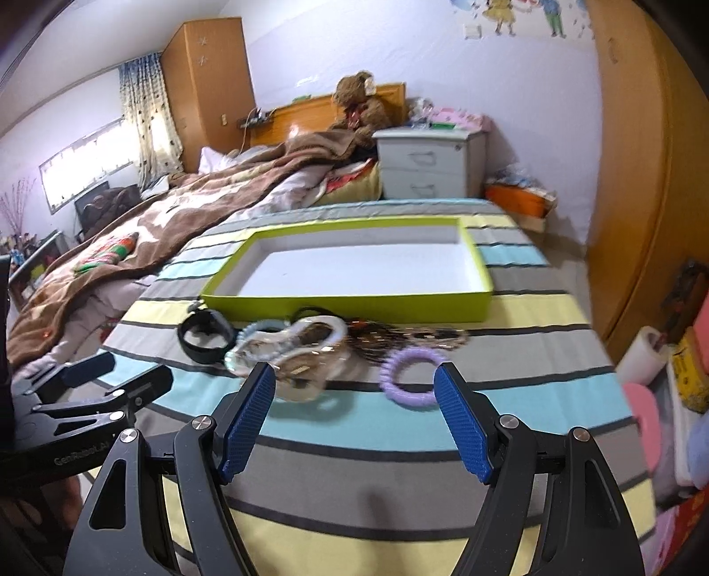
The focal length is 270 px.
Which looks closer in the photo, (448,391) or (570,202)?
(448,391)

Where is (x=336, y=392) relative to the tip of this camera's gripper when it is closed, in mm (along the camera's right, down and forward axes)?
(-13, 32, 61)

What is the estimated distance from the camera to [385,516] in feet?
0.38

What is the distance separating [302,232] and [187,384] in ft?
0.79

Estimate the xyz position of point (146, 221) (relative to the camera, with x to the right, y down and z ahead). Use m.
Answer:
(-0.941, -0.349, 0.949)

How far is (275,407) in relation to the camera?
0.18 meters

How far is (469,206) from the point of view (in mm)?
428

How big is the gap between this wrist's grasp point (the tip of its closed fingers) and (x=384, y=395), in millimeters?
66

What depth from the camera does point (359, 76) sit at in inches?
39.85

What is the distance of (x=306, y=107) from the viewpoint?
5.076ft

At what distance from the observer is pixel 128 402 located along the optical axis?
9.9 cm

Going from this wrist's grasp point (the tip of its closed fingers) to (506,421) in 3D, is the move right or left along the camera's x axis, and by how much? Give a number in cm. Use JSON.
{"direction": "right", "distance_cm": 4.8}

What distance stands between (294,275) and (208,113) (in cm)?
225.2

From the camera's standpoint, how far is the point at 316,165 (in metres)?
1.00

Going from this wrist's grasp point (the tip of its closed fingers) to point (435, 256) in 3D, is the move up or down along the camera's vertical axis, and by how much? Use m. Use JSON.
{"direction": "up", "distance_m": 0.086}

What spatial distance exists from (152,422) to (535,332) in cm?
34.5

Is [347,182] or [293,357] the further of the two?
[347,182]

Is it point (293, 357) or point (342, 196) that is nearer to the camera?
point (293, 357)

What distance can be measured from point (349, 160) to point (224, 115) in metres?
1.50

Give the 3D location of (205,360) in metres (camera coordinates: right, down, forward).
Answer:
(-0.130, 0.056, 0.212)

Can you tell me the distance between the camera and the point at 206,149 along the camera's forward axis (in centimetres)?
172.2

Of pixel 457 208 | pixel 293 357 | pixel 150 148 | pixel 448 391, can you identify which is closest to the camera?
pixel 448 391

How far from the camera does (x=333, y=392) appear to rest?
7.49 inches

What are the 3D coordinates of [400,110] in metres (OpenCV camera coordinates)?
(0.257, -0.997, 1.194)

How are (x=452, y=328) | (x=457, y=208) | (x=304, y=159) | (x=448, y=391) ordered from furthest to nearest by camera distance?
(x=304, y=159) → (x=457, y=208) → (x=452, y=328) → (x=448, y=391)

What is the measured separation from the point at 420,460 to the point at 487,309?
138 mm

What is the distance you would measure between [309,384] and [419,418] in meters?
0.08
